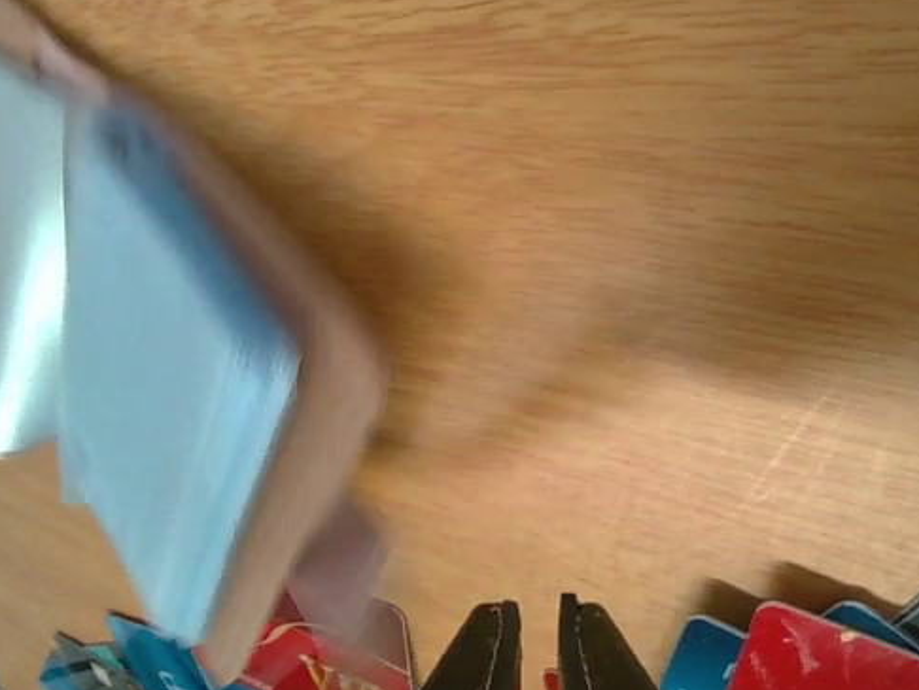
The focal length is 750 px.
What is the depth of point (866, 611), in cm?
11.2
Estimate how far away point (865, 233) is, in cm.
9.0
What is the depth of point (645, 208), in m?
0.101
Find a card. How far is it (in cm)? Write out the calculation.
Pixel: (710, 647)
Edge pixels: (665, 668), (724, 689)
Apparent size = sqrt((724 - 665)**2 + (689 - 668)**2) = 63 px
Physical size ~ 1.1 cm
Distance = focal length * physical size / apparent size = 750 * 1.1 / 63 = 13.1 cm
